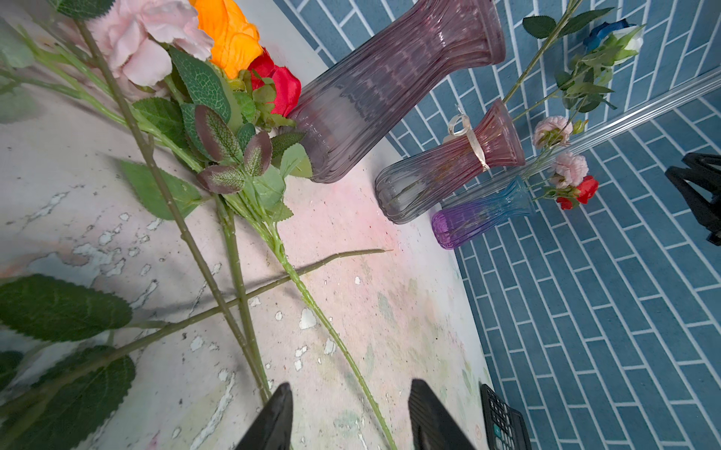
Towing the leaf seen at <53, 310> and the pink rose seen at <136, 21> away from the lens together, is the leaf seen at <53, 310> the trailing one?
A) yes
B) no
A) yes
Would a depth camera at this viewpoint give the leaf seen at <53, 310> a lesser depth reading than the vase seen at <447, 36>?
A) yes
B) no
A) yes
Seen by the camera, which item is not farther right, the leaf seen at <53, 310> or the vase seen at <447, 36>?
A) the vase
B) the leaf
B) the leaf
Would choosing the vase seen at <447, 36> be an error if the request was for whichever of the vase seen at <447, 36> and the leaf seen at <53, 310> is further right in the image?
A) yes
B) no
B) no
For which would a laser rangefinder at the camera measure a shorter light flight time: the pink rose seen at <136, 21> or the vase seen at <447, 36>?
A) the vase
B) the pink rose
B) the pink rose
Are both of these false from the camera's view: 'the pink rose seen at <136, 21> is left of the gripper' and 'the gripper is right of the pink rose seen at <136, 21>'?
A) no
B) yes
A) no
